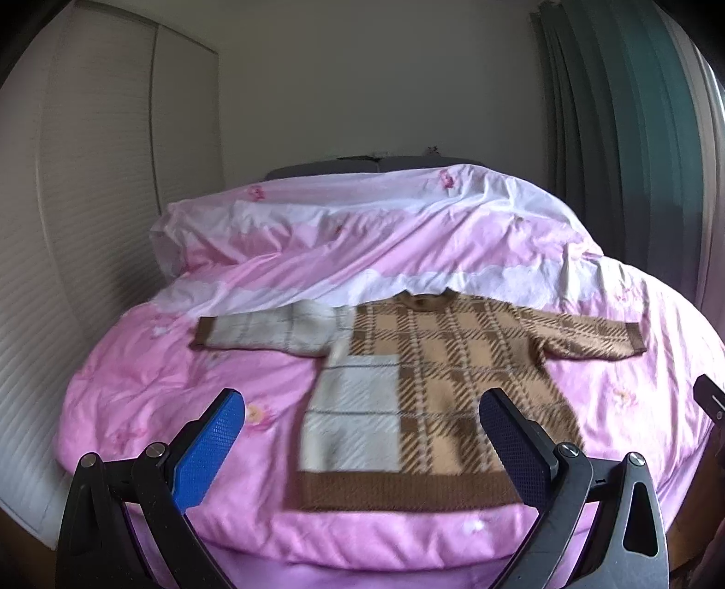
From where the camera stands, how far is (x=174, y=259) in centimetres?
81.5

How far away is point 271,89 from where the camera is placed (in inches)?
76.07

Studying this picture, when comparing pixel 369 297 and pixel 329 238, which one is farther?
pixel 329 238

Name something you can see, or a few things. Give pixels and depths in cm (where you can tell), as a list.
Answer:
- pink duvet [158, 393]: 40.1 cm
- pale wardrobe [89, 204]
- small brown-and-tan plaid sweater [439, 389]: 37.8 cm

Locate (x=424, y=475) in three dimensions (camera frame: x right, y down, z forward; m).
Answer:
(0.073, 0.209, 0.273)

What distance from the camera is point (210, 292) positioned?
663mm

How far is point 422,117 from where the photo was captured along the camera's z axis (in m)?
2.06

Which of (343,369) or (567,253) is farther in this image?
(567,253)

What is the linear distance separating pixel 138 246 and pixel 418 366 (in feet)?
5.51

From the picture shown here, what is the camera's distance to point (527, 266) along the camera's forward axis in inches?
24.06

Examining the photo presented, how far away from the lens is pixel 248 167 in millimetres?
2245

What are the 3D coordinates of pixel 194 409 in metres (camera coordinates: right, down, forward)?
(-0.262, 0.175, 0.356)

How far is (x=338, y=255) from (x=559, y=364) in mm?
584

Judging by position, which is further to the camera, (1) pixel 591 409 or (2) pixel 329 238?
(2) pixel 329 238

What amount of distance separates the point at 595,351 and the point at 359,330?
0.47 m

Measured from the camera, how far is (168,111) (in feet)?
4.25

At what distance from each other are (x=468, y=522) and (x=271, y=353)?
406 mm

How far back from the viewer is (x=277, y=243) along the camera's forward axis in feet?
2.65
